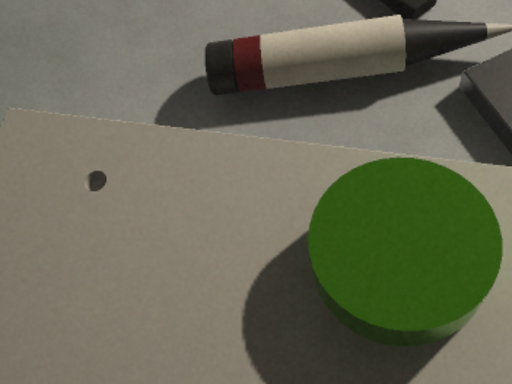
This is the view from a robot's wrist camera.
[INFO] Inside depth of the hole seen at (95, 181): 0.5 cm
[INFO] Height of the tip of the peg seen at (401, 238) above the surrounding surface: 1.7 cm
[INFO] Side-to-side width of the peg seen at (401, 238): 4.7 cm
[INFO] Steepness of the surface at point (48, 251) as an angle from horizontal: 0 deg
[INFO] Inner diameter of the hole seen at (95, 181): 0.8 cm
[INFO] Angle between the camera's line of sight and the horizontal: 63 deg
